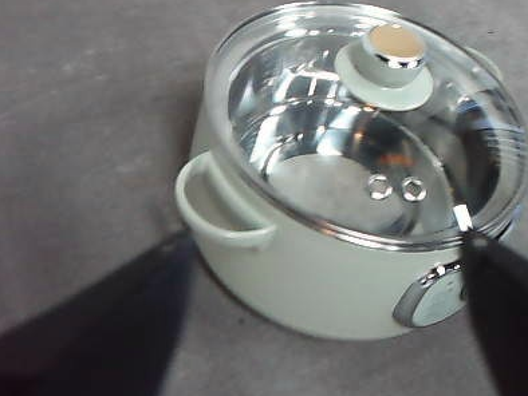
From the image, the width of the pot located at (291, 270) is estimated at 0.223 meters.
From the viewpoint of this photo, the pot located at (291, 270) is 0.378 meters away.
